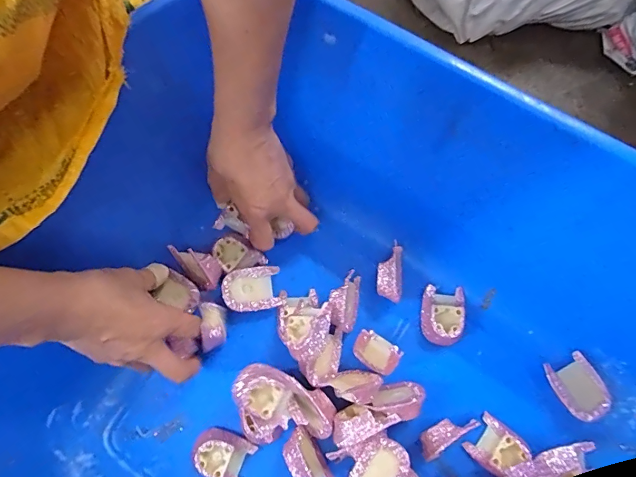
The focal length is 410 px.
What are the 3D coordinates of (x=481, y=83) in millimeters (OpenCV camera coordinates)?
(110, -104, 278)

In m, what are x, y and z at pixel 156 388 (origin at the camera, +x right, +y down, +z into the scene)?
(-0.155, 0.144, 0.393)

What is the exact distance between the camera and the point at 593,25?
94.0 centimetres

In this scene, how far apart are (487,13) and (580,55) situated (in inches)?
11.48

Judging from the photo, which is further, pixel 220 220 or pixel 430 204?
pixel 220 220

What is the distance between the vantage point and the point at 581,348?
1.240 ft

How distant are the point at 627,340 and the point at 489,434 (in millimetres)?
148

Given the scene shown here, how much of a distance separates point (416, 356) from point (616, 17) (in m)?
0.947

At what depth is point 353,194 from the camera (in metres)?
0.407

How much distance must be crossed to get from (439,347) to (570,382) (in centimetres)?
11.8

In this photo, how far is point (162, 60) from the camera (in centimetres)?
32.6

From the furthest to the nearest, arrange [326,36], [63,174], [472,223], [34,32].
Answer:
[472,223] → [326,36] → [63,174] → [34,32]

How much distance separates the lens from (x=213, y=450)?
363 millimetres

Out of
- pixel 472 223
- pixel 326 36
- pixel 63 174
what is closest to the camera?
pixel 63 174

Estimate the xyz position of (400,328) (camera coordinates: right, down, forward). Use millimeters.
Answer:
(80, 87, 398)

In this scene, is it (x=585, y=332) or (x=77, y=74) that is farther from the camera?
(x=585, y=332)

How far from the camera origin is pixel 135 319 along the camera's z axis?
31.2 cm

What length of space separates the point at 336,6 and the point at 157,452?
40.9 cm

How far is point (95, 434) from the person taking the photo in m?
0.385

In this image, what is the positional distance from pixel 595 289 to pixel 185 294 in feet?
1.205

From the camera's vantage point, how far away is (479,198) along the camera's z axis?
35.0 cm

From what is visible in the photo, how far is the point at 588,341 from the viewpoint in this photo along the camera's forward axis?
14.75 inches

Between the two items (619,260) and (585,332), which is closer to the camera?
(619,260)
